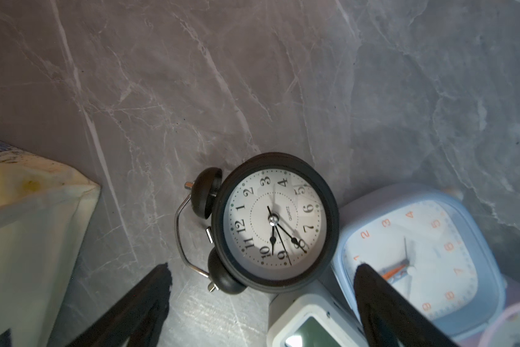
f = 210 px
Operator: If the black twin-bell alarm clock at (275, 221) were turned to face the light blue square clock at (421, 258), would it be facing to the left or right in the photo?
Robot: right
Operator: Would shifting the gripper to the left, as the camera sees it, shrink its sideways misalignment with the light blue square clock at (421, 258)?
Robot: no
